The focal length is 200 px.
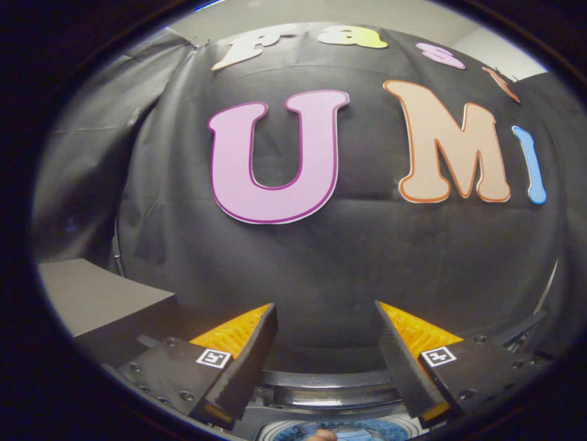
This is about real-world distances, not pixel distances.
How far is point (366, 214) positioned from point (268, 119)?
288mm

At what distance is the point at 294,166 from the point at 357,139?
0.126m

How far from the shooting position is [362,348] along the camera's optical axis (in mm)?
315

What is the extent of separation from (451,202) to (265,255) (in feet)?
1.191

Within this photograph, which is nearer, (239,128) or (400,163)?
(400,163)

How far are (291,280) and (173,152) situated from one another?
439mm

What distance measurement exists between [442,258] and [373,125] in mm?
317

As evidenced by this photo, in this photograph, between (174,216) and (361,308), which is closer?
(361,308)

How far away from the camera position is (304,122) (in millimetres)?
334

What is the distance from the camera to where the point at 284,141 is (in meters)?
0.347

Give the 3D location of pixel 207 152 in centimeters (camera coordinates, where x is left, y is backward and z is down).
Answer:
(19.1, -38.4, -16.5)

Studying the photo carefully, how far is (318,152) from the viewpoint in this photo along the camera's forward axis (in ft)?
1.077

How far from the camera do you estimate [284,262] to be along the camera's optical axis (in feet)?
1.114

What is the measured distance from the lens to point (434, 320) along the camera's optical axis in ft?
0.951

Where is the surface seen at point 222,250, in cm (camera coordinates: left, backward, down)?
(13.7, -36.4, 6.4)

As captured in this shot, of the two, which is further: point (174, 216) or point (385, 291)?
point (174, 216)

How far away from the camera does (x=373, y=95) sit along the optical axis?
0.319m

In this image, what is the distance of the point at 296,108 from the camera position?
339 millimetres

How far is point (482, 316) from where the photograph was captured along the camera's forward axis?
26.2cm

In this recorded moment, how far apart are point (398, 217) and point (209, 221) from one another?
0.350m

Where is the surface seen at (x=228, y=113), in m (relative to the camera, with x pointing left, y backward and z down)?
(0.161, -0.378, -0.277)
